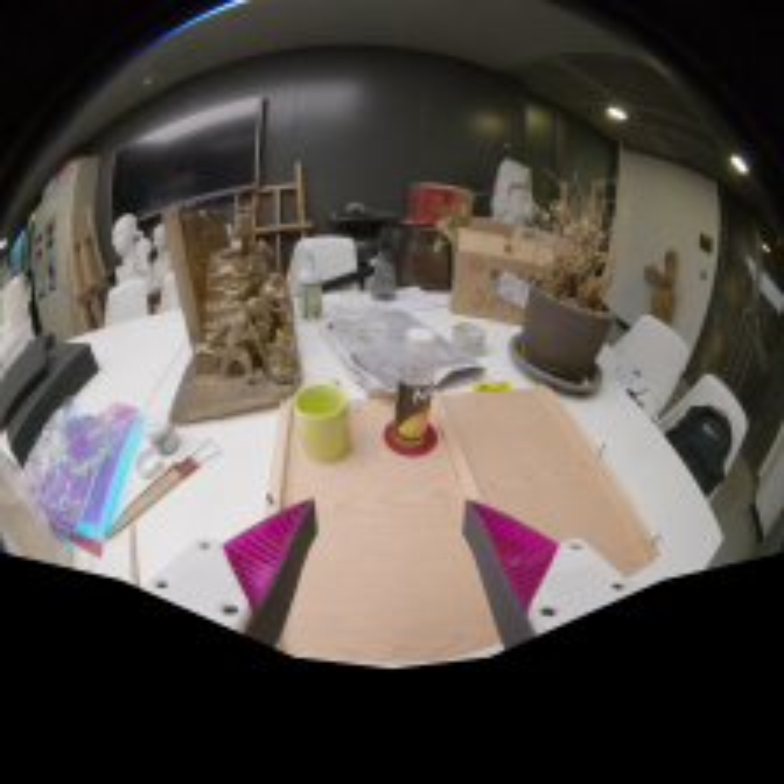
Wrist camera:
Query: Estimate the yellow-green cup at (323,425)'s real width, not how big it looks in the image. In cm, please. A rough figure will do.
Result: Approx. 7 centimetres
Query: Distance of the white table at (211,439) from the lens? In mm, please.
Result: Approx. 468 millimetres
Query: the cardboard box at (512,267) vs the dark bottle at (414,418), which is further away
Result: The cardboard box
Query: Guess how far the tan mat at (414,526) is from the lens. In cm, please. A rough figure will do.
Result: Approx. 37 centimetres
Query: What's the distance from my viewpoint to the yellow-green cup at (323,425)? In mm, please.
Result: Approx. 405 millimetres
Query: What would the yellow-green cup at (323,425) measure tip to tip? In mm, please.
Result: Approx. 116 millimetres
